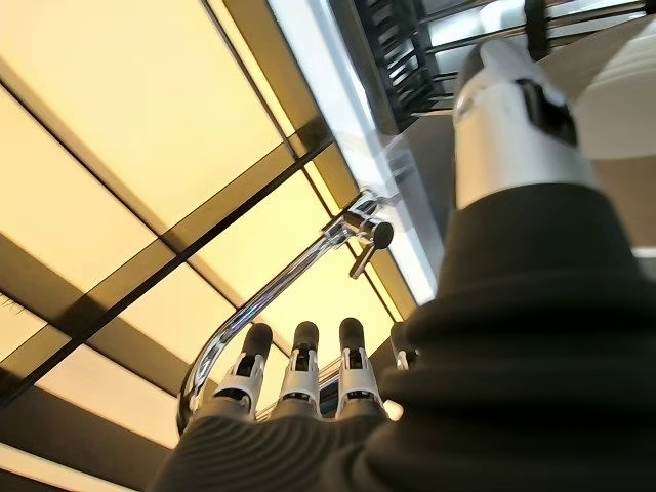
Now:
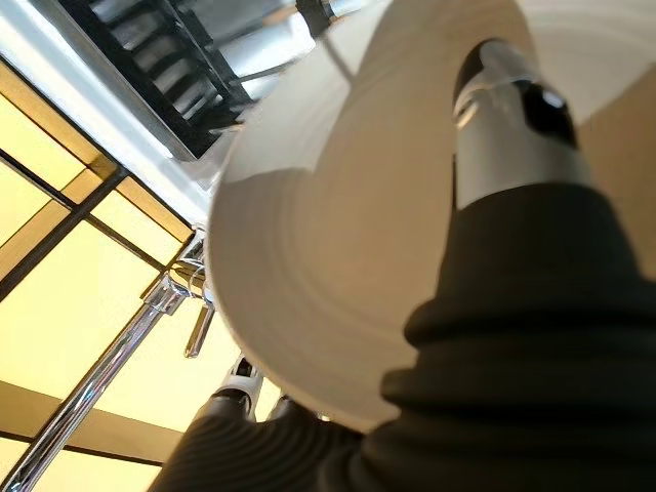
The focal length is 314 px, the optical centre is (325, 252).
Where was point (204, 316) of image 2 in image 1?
[367, 251]
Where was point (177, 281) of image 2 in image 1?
[349, 224]
